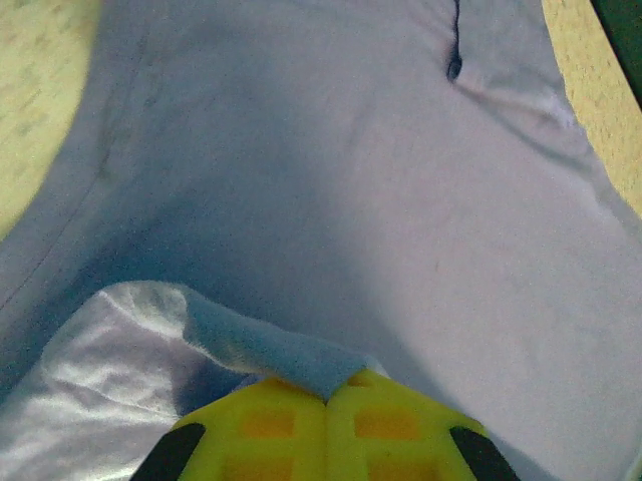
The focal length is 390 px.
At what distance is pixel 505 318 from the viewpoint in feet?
0.985

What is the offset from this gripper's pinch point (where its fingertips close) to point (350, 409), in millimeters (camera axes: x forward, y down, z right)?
(-24, -4, 4)

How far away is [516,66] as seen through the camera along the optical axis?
26.7 cm

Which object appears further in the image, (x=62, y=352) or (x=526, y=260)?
(x=526, y=260)

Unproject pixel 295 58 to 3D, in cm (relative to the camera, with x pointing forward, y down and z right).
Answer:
(19.0, -8.9, -1.2)

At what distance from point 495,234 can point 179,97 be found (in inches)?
8.90

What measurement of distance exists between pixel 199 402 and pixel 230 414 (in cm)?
10.2

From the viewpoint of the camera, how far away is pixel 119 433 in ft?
0.488

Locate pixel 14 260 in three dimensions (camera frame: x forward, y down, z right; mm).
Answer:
(147, 8, -117)

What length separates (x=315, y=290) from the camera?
21.4 centimetres

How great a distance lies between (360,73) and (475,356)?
21.6 cm

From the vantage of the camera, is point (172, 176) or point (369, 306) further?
point (369, 306)

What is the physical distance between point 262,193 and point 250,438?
0.143m

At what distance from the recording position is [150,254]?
17.1cm

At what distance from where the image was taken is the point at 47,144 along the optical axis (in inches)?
5.79

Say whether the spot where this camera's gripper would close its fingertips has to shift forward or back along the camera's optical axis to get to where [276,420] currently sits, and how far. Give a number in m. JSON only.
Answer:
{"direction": "back", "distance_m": 0.021}

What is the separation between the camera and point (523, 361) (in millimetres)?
321

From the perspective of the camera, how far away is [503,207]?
0.921 feet

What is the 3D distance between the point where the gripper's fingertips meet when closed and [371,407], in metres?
0.024

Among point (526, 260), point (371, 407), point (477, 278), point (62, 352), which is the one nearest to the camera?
point (371, 407)

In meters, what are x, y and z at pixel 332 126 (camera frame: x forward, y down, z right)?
(0.205, -0.059, 0.006)

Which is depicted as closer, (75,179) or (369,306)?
(75,179)

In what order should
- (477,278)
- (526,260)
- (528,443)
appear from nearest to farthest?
1. (477,278)
2. (526,260)
3. (528,443)

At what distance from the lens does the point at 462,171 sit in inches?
10.08

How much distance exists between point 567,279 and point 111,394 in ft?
1.150

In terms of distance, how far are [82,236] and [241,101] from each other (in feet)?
0.294

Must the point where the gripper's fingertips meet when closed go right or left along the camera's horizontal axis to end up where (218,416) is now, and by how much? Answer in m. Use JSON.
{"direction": "left", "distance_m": 0.019}
